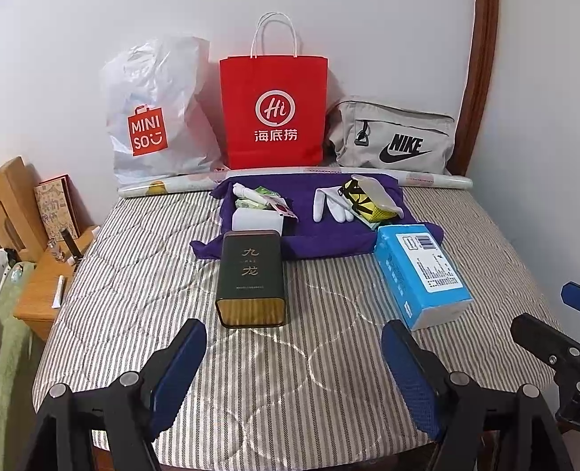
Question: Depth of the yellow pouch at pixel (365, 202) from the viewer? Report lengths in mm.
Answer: 461 mm

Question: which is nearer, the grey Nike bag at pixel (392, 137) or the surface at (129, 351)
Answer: The surface at (129, 351)

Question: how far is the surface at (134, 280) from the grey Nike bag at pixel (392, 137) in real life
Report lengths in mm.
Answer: 612 mm

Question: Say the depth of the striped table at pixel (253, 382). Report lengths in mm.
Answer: 276 mm

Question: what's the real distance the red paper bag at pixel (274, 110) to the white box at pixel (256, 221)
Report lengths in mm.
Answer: 278 mm

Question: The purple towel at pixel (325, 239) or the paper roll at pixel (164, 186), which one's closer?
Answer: The purple towel

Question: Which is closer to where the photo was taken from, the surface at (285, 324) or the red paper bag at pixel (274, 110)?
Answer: The surface at (285, 324)

